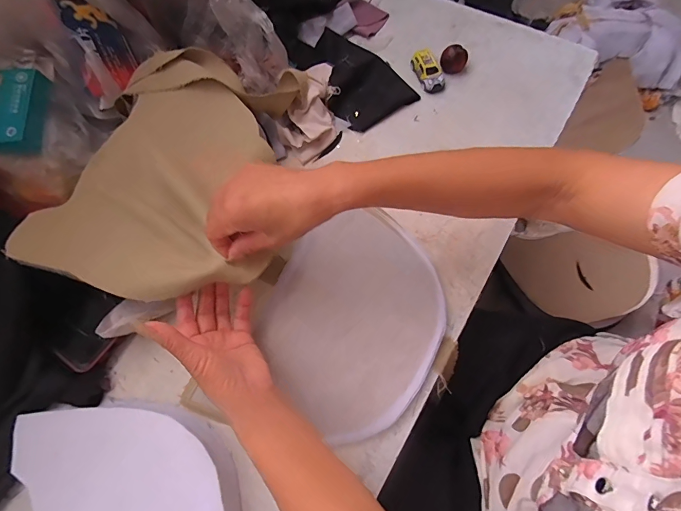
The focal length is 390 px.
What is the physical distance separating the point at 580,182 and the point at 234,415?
1.083ft

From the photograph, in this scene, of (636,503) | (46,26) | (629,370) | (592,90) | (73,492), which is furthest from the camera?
(592,90)

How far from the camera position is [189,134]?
0.422 m

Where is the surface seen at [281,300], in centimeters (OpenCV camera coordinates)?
(-6.6, 5.0, 43.7)

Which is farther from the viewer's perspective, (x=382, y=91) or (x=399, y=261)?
(x=382, y=91)

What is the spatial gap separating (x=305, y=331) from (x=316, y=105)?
0.971ft

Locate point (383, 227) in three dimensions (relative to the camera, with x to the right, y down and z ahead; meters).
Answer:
(0.050, -0.033, 0.460)

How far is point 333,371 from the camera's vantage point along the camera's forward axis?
0.410 meters

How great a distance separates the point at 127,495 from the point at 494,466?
383mm

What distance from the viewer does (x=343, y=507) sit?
306 mm

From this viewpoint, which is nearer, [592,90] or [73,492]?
[73,492]

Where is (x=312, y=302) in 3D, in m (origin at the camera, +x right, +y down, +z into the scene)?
(-0.032, 0.053, 0.437)

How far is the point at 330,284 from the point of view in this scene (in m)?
0.444

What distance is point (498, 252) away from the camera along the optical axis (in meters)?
0.459

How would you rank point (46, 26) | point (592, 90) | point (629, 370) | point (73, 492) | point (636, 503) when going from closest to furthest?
point (636, 503)
point (629, 370)
point (73, 492)
point (46, 26)
point (592, 90)

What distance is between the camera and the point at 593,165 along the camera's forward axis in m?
0.303

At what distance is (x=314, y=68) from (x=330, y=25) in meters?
0.089

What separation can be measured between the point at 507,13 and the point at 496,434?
40.42 inches

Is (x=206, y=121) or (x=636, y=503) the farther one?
(x=206, y=121)

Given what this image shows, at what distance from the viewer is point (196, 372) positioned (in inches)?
12.92

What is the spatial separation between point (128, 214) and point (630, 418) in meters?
0.442

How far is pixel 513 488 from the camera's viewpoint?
1.359ft

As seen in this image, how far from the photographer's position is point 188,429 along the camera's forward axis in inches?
15.59
